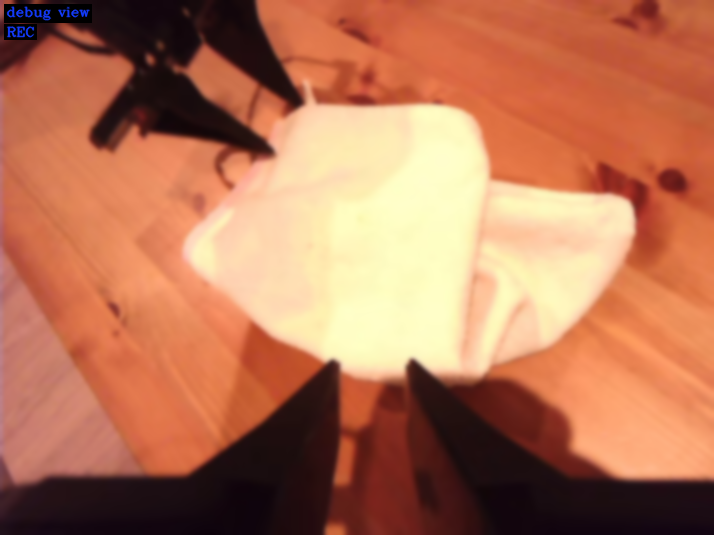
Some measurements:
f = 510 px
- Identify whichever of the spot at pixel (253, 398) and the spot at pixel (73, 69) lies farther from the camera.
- The spot at pixel (73, 69)
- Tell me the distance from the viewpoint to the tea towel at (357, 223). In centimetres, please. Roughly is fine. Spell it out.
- Twenty-eight centimetres
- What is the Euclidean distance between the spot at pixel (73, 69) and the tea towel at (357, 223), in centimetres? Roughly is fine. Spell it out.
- Forty-one centimetres
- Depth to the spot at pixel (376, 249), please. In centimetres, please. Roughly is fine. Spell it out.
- Twenty-seven centimetres
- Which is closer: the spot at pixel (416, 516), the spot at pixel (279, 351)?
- The spot at pixel (416, 516)
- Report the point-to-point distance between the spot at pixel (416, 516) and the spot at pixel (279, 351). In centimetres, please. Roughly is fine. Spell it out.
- Twelve centimetres
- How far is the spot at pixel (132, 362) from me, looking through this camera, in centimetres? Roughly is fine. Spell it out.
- Thirty-five centimetres
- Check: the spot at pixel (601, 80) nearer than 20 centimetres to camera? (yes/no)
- No
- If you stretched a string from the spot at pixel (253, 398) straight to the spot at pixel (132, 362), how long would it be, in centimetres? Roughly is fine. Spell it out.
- Ten centimetres
